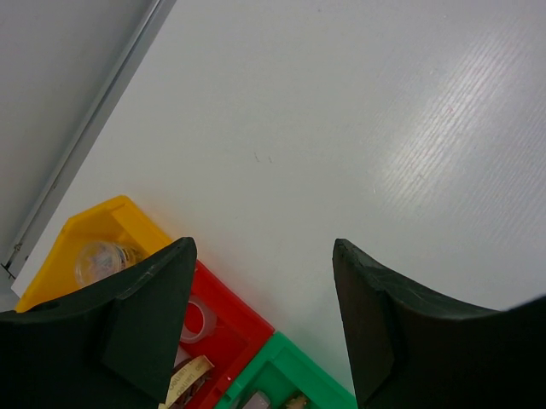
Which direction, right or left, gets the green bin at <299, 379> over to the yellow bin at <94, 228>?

left

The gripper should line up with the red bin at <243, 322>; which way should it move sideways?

left

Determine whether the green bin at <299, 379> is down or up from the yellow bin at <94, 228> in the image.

down

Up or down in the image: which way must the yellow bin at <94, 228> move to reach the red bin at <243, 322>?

down

